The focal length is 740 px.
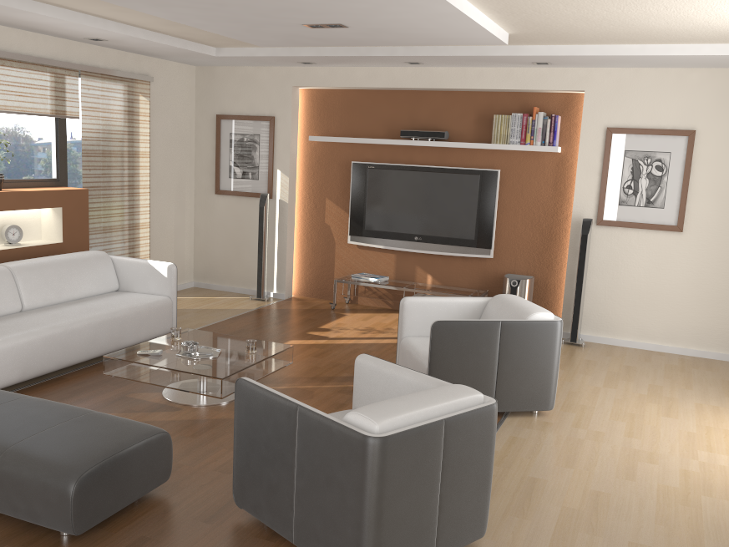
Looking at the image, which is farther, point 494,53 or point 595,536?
point 494,53

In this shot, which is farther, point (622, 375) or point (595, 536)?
point (622, 375)

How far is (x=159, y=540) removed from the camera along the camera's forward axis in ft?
10.2

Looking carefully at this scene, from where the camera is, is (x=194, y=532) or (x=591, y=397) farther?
(x=591, y=397)

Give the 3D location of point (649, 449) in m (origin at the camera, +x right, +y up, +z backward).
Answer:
(1.70, -1.05, -4.43)

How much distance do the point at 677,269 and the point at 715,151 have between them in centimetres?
106

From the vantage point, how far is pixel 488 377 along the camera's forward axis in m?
4.74

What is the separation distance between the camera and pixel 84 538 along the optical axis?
10.2 feet

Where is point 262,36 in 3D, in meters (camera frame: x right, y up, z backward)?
(-0.80, 1.85, -5.80)

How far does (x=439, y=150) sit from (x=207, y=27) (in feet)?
9.57

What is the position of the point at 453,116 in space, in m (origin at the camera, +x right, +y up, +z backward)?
(0.89, 1.59, -7.53)

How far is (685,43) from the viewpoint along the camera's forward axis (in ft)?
18.5

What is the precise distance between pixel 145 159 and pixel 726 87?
18.1 ft

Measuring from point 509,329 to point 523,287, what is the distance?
2540mm

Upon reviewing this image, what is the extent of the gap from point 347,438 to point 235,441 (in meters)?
0.79

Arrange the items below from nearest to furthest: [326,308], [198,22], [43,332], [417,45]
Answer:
[43,332] < [198,22] < [417,45] < [326,308]

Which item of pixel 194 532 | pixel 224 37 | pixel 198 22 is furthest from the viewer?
pixel 224 37

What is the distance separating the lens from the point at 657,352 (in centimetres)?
679

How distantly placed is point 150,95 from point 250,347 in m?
3.86

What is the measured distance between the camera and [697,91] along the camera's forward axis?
6.43m

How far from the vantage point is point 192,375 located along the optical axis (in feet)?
15.7

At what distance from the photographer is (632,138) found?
6669mm

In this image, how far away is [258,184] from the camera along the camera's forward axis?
323 inches
